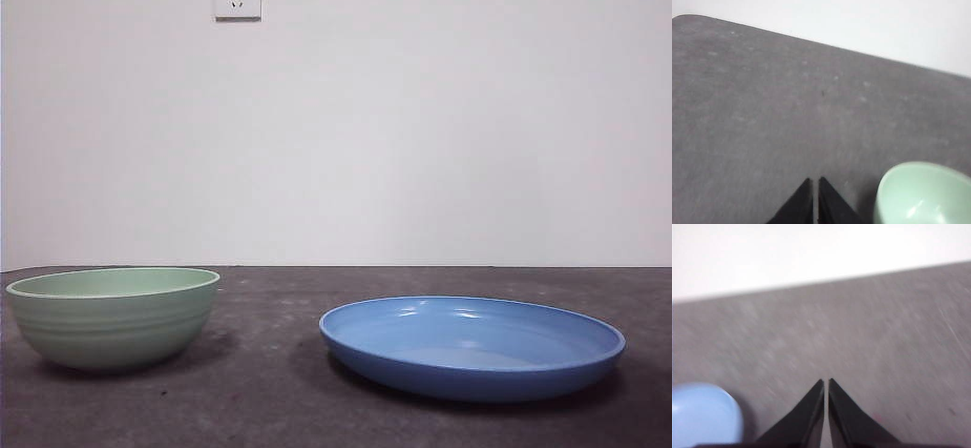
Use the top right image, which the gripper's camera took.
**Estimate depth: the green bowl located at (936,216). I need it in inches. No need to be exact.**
Roughly 12 in from the viewpoint.

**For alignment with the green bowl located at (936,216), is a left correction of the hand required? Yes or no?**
No

